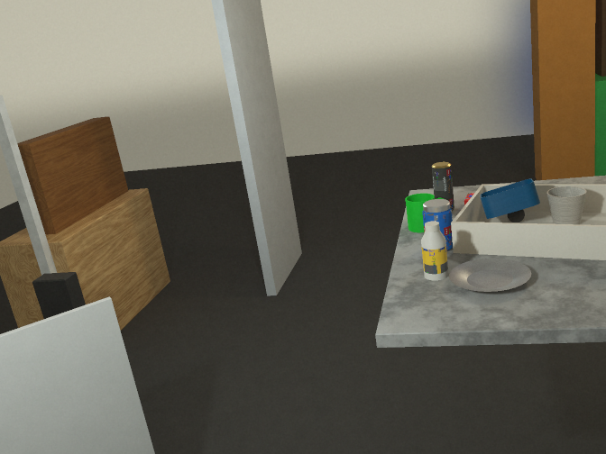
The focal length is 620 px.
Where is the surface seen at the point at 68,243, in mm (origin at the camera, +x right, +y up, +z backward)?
(-1018, -73, -2752)

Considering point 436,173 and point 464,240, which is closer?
point 464,240

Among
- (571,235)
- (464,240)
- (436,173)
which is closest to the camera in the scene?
(571,235)

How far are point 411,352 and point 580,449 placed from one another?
0.790 metres

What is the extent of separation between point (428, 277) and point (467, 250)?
157 mm

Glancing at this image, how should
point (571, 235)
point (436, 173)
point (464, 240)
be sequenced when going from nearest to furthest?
point (571, 235) < point (464, 240) < point (436, 173)

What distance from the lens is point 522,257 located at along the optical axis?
1328 mm

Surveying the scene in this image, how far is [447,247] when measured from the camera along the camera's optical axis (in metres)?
1.416

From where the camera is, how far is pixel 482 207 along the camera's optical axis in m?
1.605

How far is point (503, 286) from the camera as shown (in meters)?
1.204

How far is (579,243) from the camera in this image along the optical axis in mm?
1263

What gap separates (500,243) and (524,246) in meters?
0.051

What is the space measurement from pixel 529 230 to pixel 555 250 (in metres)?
0.069

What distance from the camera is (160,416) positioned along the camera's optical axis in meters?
2.345

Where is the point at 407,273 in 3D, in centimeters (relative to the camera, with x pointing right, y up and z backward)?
(23.0, -10.2, -134.4)

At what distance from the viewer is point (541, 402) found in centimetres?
204.5

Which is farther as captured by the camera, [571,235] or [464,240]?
[464,240]

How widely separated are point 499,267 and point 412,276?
184 mm

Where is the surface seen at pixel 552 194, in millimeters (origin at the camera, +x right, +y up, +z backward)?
(613, 81, -1479)

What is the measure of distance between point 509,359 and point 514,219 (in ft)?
3.288

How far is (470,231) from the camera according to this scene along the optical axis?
1.372m

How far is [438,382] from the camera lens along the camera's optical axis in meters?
2.252
